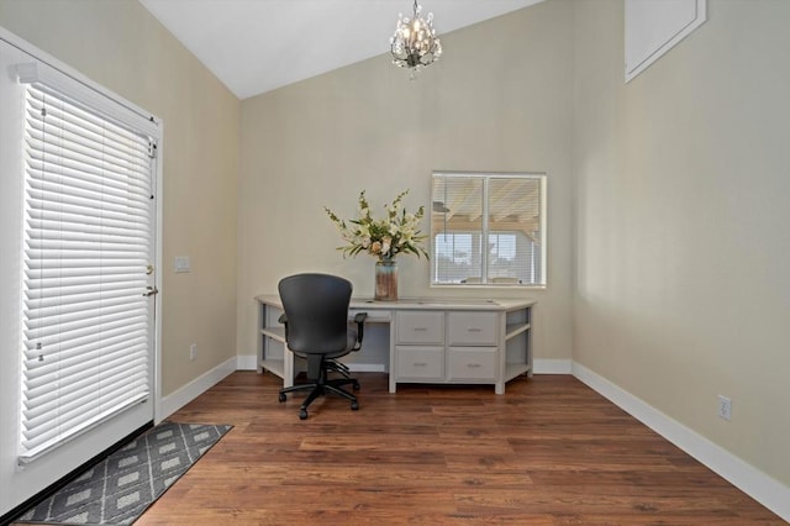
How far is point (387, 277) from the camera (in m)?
3.826
